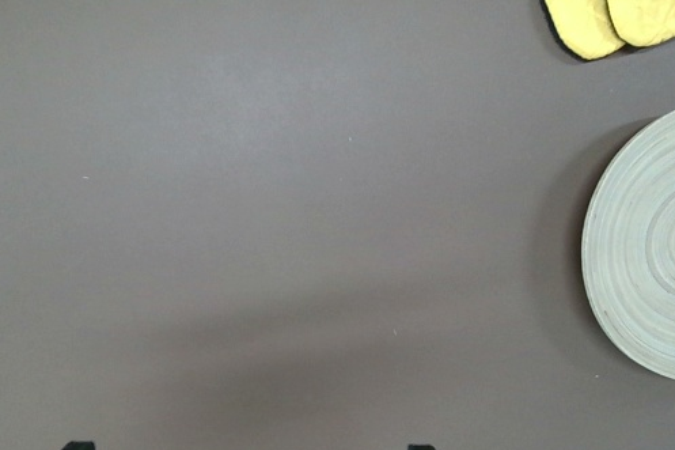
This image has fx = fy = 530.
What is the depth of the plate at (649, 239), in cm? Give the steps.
True span ~ 25.8 cm
Opposite edges: (649, 125), (649, 367)
Apparent span = 367 - 125 = 242 px
Depth = focal length * true span / apparent span = 530 * 25.8 / 242 = 56.5 cm
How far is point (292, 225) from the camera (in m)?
0.556
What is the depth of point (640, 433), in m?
0.595
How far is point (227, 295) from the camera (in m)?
0.565
